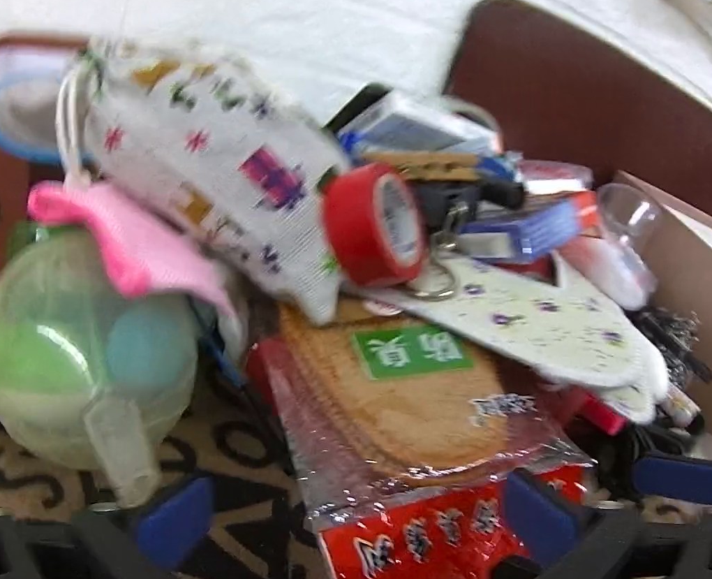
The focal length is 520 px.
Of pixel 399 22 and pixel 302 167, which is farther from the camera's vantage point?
pixel 399 22

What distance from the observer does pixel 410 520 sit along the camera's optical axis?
14.5 centimetres

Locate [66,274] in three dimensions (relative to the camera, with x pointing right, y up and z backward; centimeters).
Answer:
(-9.5, 0.7, -15.3)

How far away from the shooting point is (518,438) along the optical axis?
179 millimetres

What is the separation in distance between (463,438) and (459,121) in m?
0.28

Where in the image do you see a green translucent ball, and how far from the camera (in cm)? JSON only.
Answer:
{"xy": [88, 354], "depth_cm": 14.6}

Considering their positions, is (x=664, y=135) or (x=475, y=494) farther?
(x=664, y=135)

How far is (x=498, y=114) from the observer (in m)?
0.50

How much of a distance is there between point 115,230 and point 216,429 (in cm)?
10.9

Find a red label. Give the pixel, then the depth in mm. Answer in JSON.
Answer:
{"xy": [409, 543], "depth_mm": 141}

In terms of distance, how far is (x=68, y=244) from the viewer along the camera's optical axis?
0.523 feet

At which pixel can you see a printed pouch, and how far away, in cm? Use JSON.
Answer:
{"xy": [213, 172], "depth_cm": 17.7}

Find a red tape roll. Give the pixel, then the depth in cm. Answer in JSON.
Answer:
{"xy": [374, 225], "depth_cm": 18.7}

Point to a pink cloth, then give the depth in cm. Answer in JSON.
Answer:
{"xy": [130, 242], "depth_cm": 14.9}

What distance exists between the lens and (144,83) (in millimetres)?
169

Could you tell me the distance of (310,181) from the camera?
19.0cm

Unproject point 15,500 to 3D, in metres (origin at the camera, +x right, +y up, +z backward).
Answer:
(-0.129, -0.075, -0.153)

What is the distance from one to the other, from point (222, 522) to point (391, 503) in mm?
75

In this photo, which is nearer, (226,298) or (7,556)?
(7,556)

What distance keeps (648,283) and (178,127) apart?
35.5 centimetres

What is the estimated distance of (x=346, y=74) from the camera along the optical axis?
0.49 metres

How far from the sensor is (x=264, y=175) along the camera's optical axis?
0.18m
